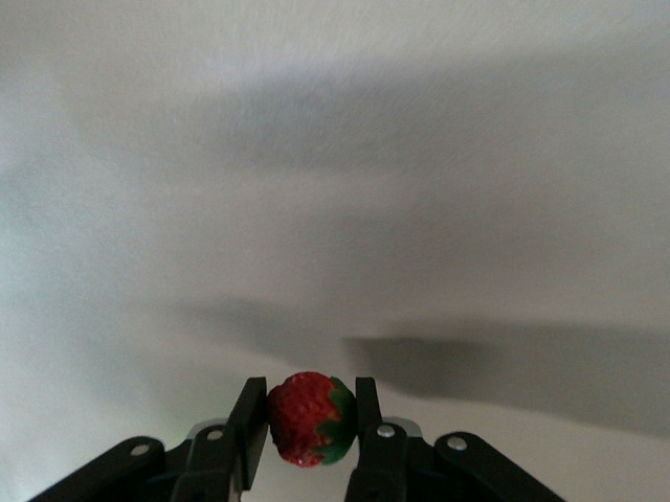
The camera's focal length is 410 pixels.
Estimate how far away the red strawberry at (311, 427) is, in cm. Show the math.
Real size: about 3.1 cm
Edges: (311, 371), (311, 466)
Size in the image = 466 - 371 = 95 px
Depth = focal length * real size / size in the image = 410 * 3.1 / 95 = 13.4 cm
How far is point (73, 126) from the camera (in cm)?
20.6
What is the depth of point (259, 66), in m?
0.149
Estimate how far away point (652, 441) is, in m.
0.143
